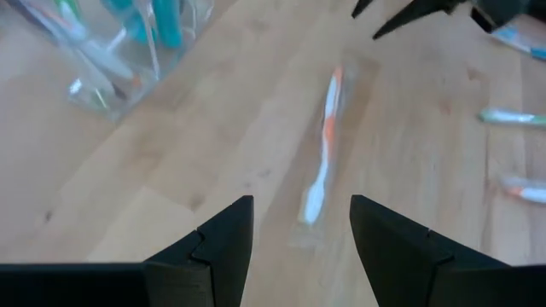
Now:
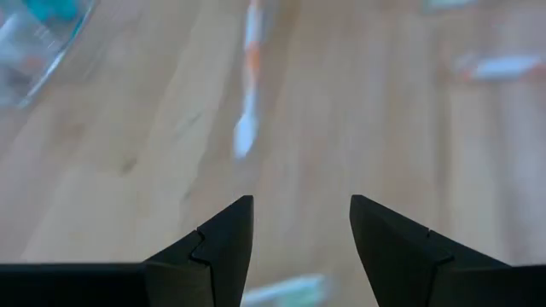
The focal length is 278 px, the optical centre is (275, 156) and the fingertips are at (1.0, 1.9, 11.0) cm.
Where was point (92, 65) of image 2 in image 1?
[183, 95]
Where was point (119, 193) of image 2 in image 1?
[182, 226]
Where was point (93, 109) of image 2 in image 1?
[174, 137]
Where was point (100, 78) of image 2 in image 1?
[187, 109]
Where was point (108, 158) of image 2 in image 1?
[179, 189]
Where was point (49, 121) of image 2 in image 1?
[133, 139]
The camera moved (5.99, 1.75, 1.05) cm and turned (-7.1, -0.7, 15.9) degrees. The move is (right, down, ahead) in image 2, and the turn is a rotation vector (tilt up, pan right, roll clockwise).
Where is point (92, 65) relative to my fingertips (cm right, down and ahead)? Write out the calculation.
Same point in image 1: (183, 95)
Lens distortion: small
With the camera's turn undone = (183, 95) rotated by (7.1, 0.7, -15.9) degrees = (166, 87)
Shift in x = 166 - 92 = 74 px
Pixels from centre = 166 - 275 = -109 px
Depth = (focal length * move right - pixels from centre * move ahead) / shift = (278 * 5.99 - (-109) * 1.05) / 74 = (1665.22 - (-114.45)) / 74 = 1779.67 / 74 = 24.0 cm
Right of the camera ≈ -16.0 cm
Down from the camera ≈ -8.0 cm
Offset = (right, down, depth) - fingertips = (-16.0, -8.0, 24.0) - (1.0, 1.9, 11.0) = (-17.0, -9.9, 13.0) cm
Would closing now pinch that exact spot? no
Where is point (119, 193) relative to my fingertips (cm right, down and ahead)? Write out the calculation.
Same point in image 1: (182, 226)
Lens distortion: small
With the camera's turn undone = (182, 226) rotated by (7.1, 0.7, -15.9) degrees = (206, 212)
Shift in x = 206 - 119 = 87 px
Pixels from centre = 206 - 275 = -69 px
Depth = (focal length * move right - pixels from centre * move ahead) / shift = (278 * 5.99 - (-69) * 1.05) / 87 = (1665.22 - (-72.45)) / 87 = 1737.67 / 87 = 20.0 cm
Right of the camera ≈ -11.4 cm
Down from the camera ≈ 2.7 cm
Offset = (right, down, depth) - fingertips = (-11.4, 2.7, 20.0) - (1.0, 1.9, 11.0) = (-12.4, 0.8, 9.0) cm
Would closing now pinch that exact spot? no
